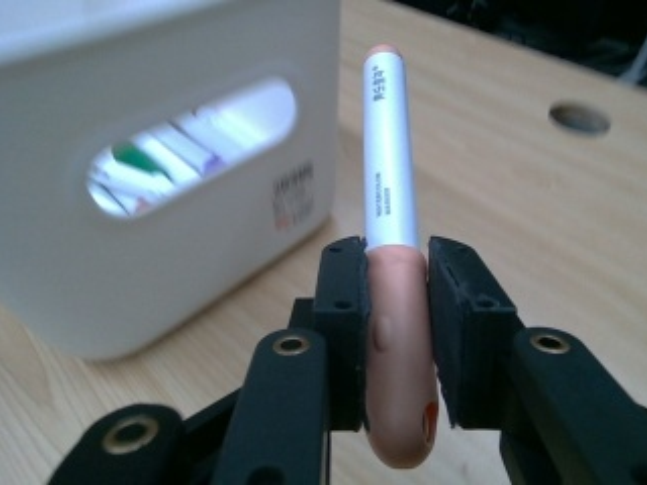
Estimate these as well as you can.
**I'd like the distance from the camera to the white barrel seen at (x=389, y=152). Measure in centimeters. A rough figure will do. Leave out the unit.**
13

**What's the distance from my viewpoint to the spot at pixel (x=411, y=116) (centimeters)? A rough figure will do. Leave out the unit.**
35

**Need the closer of the spot at pixel (x=443, y=330) and the spot at pixel (x=461, y=451) to the camera.**
spot at pixel (x=443, y=330)

**Now find how far the spot at pixel (x=593, y=79) is from the white barrel seen at (x=389, y=152). Measure in centimeters. A rough figure will do. Leave out the unit.**
36

**Looking at this photo, is the spot at pixel (x=512, y=75) or the spot at pixel (x=480, y=25) farther from where the picture was taken?**
spot at pixel (x=480, y=25)

**What's the distance from my viewpoint to the spot at pixel (x=561, y=289) (centimeters)? A rough figure will do. Leave out the unit.**
23

**distance from camera to the spot at pixel (x=593, y=79) (centimeters)? A rough figure will do. Leave out the unit.**
38

